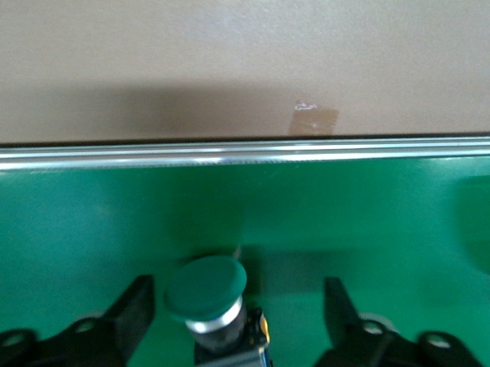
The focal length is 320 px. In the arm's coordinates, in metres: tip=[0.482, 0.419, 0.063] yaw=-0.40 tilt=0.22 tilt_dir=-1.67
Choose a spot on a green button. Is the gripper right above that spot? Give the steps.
Green button: at (207, 288)
Spot straight below the gripper: (241, 287)
Gap right in the image ~ -0.016 m
Gap up in the image ~ 0.015 m
Image right, in the arm's axes = (cos(yaw), sin(yaw)) = (cos(-0.40), sin(-0.40)) = (0.921, -0.389)
Image up, in the arm's axes = (-sin(yaw), cos(yaw)) = (0.389, 0.921)
Move = gap right * image right + gap up * image up = -0.016 * (0.921, -0.389) + 0.015 * (0.389, 0.921) = (-0.009, 0.020) m
Target = tip + move = (0.482, 0.419) + (-0.009, 0.020) = (0.473, 0.439) m
Distance to move = sqrt((-0.009)**2 + 0.020**2) = 0.022 m
Lined up (within 0.02 m)? 0.022 >= 0.02, so no
